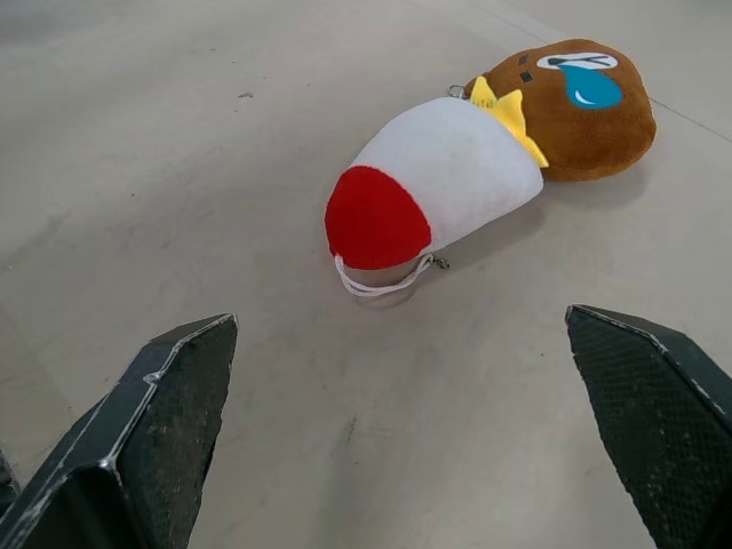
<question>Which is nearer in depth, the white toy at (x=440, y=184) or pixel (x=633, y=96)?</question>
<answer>white toy at (x=440, y=184)</answer>
